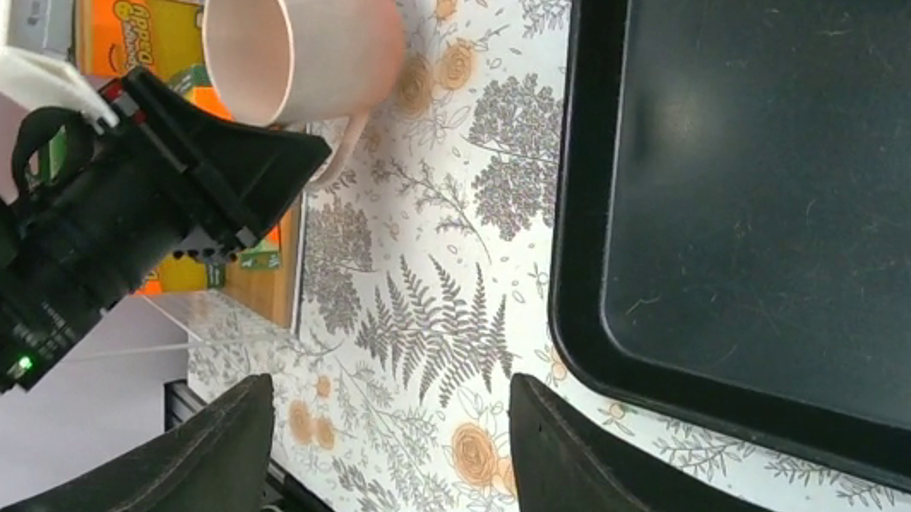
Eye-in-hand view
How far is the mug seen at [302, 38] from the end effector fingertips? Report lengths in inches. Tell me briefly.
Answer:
Something like 10.0 inches.
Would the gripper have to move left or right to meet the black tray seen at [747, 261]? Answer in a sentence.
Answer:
I'm going with right.
